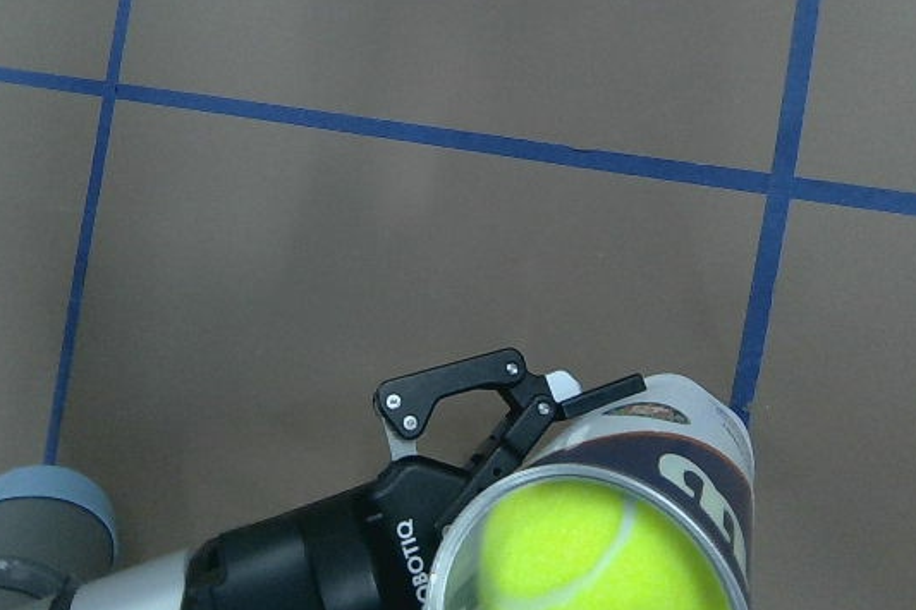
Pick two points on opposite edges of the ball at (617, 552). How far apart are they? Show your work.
Actual size ≈ 5.3 cm
Edges: (480, 552), (700, 552)
Size in pixels = 700 - 480 = 220 px
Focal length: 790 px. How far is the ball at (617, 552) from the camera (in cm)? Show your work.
Distance = focal length * actual size / size in pixels = 790 * 5.3 / 220 = 19.0 cm
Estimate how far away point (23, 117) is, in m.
0.533
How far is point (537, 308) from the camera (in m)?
0.404
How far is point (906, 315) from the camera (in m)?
0.346
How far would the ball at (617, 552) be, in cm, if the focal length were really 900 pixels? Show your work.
Distance = focal length * actual size / size in pixels = 900 * 5.3 / 220 = 21.7 cm
